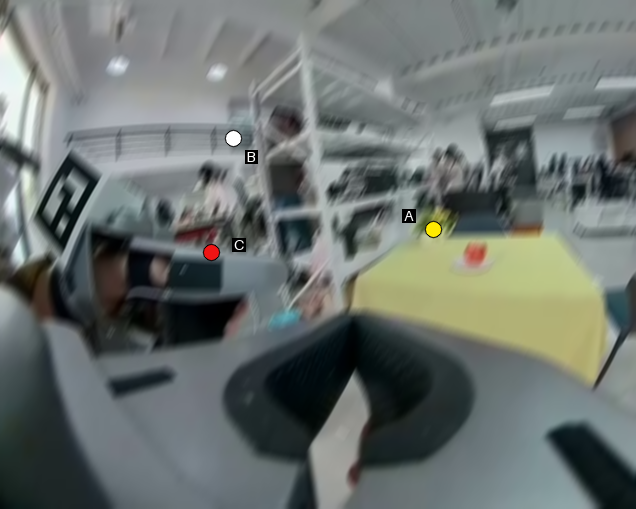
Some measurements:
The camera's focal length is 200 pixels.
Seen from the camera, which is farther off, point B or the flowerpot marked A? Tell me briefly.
For point B versus the flowerpot marked A, the deeper object is point B.
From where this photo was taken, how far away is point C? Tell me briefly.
The camera is separated from point C by 0.122 m.
